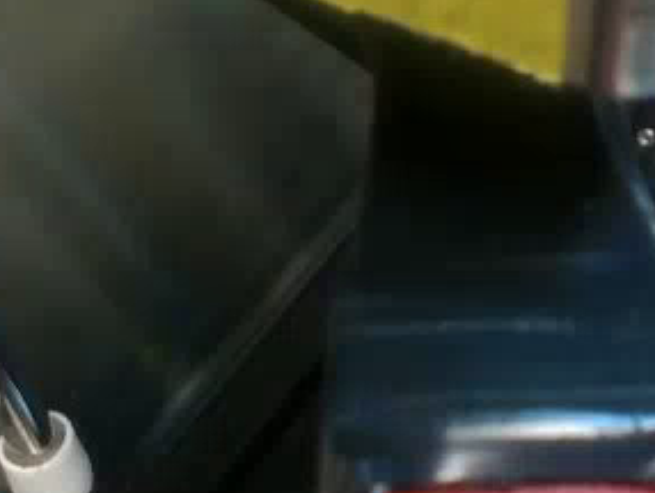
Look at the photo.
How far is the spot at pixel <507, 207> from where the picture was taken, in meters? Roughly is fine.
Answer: Looks like 0.10 m.
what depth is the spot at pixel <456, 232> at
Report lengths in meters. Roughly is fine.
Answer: The depth is 0.10 m.
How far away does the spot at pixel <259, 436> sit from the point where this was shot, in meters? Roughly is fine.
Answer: Around 0.27 m.
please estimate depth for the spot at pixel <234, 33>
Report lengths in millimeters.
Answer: That's 253 mm.
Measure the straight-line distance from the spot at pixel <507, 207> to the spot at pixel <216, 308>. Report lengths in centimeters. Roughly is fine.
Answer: That's roughly 18 cm.
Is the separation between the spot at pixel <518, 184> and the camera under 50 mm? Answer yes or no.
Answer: No.
